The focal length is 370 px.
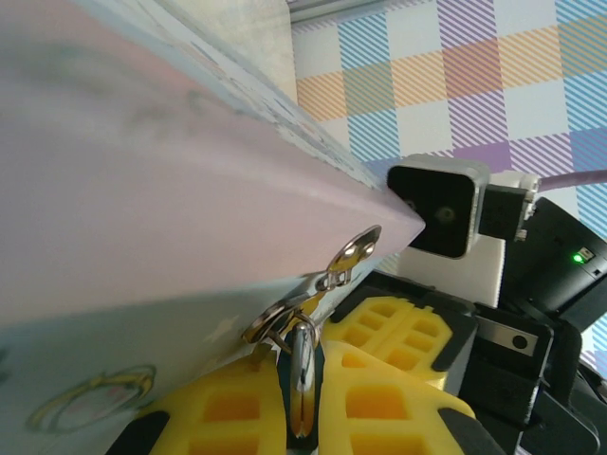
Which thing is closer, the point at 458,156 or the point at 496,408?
the point at 496,408

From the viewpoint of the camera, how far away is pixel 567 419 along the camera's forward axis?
0.214 meters

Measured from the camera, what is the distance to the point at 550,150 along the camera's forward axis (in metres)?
0.599

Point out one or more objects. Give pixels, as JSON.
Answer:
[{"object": "light blue cartoon-printed rectangular tin", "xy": [142, 190]}, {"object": "metal hasp", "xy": [346, 256]}]

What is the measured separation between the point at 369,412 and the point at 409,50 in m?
0.709

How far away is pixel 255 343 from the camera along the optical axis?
8.1cm

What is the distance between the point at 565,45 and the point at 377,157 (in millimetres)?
342

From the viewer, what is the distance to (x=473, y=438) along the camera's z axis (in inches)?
2.14

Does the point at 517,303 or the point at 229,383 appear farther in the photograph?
the point at 517,303

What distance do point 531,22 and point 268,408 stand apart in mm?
763

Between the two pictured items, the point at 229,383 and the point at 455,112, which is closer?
the point at 229,383

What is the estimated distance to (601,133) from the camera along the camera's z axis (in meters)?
0.580

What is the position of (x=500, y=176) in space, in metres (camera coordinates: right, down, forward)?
(0.095, -0.024, 0.174)

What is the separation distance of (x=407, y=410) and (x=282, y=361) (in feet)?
0.092

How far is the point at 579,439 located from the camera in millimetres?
214

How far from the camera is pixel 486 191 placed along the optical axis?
163mm

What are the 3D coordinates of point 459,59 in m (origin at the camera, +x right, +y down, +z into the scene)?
(0.278, -0.292, 0.636)

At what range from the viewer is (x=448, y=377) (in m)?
0.127
